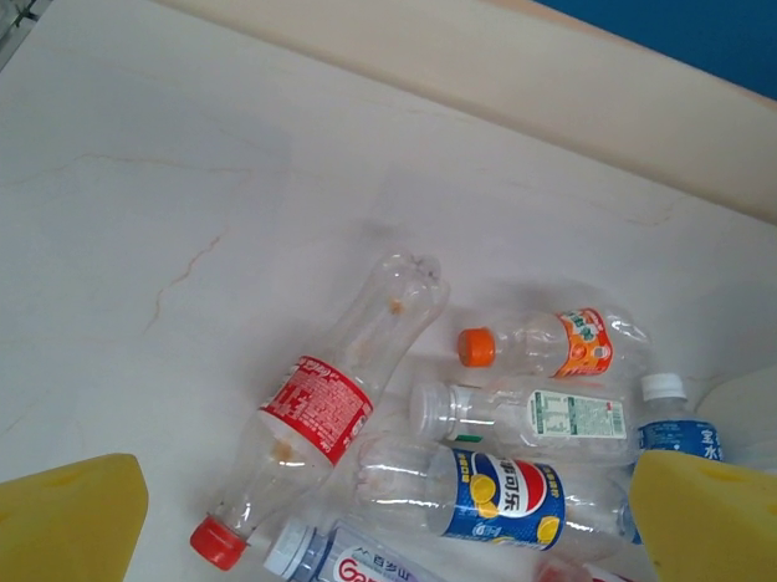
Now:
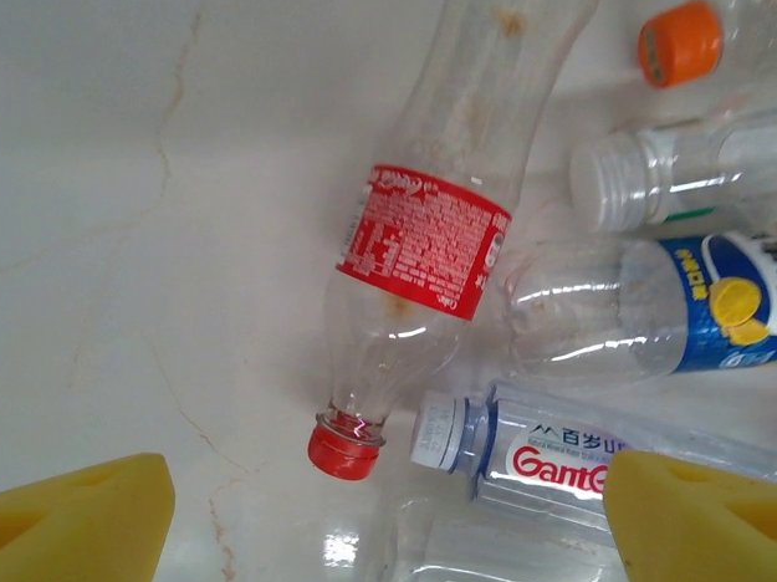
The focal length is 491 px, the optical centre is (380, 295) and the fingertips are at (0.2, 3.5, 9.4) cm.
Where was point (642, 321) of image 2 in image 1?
[432, 491]
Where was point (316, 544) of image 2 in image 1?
out of view
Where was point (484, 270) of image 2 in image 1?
[350, 435]
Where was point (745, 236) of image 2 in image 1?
[494, 457]
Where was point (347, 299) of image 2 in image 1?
[261, 431]
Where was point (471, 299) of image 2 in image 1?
[339, 450]
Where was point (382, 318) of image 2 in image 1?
[280, 449]
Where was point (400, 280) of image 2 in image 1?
[302, 423]
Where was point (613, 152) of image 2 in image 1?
[434, 391]
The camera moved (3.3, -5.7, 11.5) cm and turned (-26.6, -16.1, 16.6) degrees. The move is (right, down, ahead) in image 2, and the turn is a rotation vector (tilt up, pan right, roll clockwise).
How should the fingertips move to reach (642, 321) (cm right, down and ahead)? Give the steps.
Same point in image 1: (432, 491)
Lens distortion: small
Without the rotation = (432, 491) rotated by (26.6, 16.1, -16.6) degrees = (595, 217)
Shift in y = 217 − 321 = -104 px
Pixels from centre = 217 − 295 = -78 px
Depth = (focal length × move down − pixels from centre × move ahead) / shift = (491 × (-5.7) − (-78) × 11.5) / (-104) = (-2798.7 − (-897)) / (-104) = -1901.7 / (-104) = 18.3 cm
Right of the camera = (x − centre x) × depth / focal length = (642 − 380) × 18.3 / 491 = 9.8 cm
Down from the camera = (y − centre y) × depth / focal length = (321 − 295) × 18.3 / 491 = 1.0 cm
Offset = (right, down, depth) − fingertips = (9.8, 1.0, 18.3) − (0.2, 3.5, 9.4) = (9.6, -2.5, 8.9) cm
Would the fingertips close on that exact spot? no
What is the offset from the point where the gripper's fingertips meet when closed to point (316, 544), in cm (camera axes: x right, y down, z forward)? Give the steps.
Same point in image 1: out of view, so can't triangulate
Estimated depth ≈ 24.7 cm
Right of the camera = (x − centre x) × depth / focal length = (316 − 380) × 24.7 / 491 = -3.2 cm
Down from the camera = (y − centre y) × depth / focal length = (544 − 295) × 24.7 / 491 = 12.5 cm
Offset = (right, down, depth) − fingertips = (-3.2, 12.5, 24.7) − (0.2, 3.5, 9.4) = (-3.4, 9.0, 15.3) cm
Would the fingertips close on that exact spot? no
